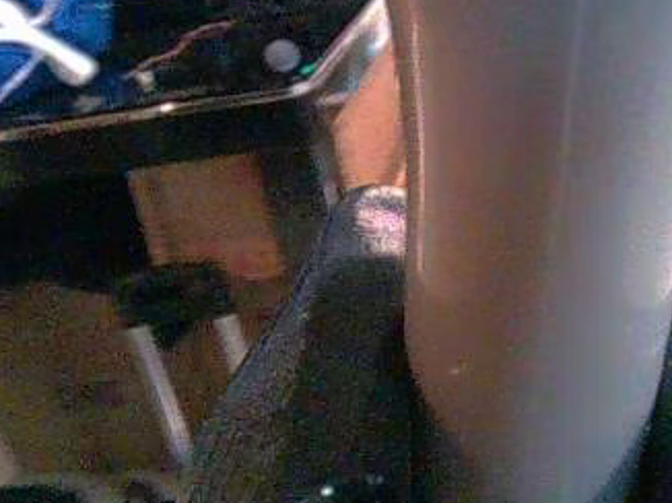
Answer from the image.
What's the depth of the spot at (275, 349) in this frame? Give it in cm. Tell me briefly. Answer: Looks like 7.0 cm.
Camera-to-spot at (609, 471) range? Give it in cm. Answer in a sentence. Answer: The spot at (609, 471) sits about 6.4 cm away.
What's the range from the camera to the spot at (324, 184)? Give it in cm. Answer in a sentence. Answer: That's 85.2 cm.
Is the spot at (400, 322) nearer the camera than the spot at (124, 310) is? Answer: Yes
how far the spot at (124, 310) from the spot at (609, 471)
Give it in cm. Tell me briefly. Answer: roughly 98.7 cm
the spot at (293, 11) further from lens than the spot at (310, 104) Answer: Yes
Report the point-to-point distance between the spot at (400, 322) and the spot at (324, 184). Give it in cm. Tell me briefly. Answer: Roughly 78.9 cm.
